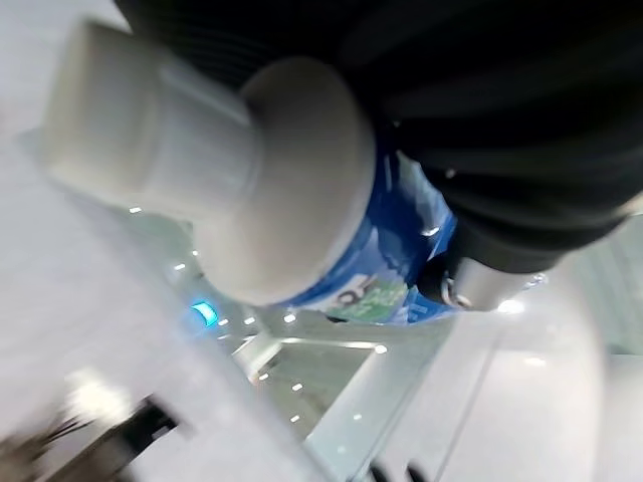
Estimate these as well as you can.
From the camera's viewpoint, the closer of point (x=347, y=445) and point (x=32, y=386) is point (x=32, y=386).
Between point (x=411, y=303) and point (x=358, y=128), the more distant from the lens is point (x=411, y=303).
Looking through the camera, point (x=154, y=321) is about 466 millimeters away.
Between point (x=178, y=47) and point (x=64, y=274), the one that lies farther from the camera is point (x=64, y=274).
Measured in 3D, the distance from point (x=347, y=445) to point (x=411, y=303) is 639 millimeters.
